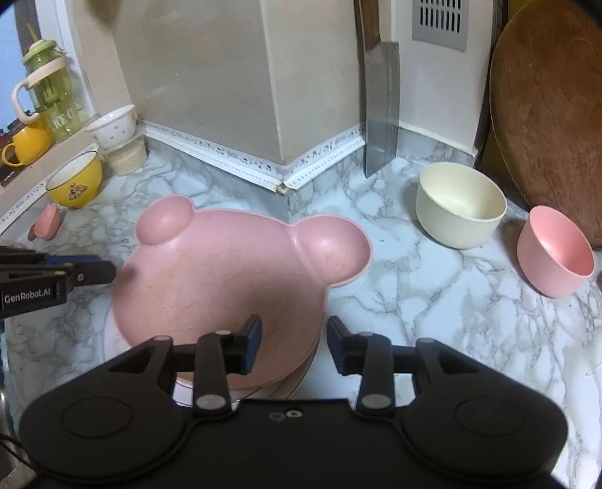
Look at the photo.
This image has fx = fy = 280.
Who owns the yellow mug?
I can't tell from the photo who owns the yellow mug.
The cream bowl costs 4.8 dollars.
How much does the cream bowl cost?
4.8 dollars
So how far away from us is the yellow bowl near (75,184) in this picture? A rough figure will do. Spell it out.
Fifteen inches.
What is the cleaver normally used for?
Chopping food
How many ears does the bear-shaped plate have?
The bear-shaped plate has two ears.
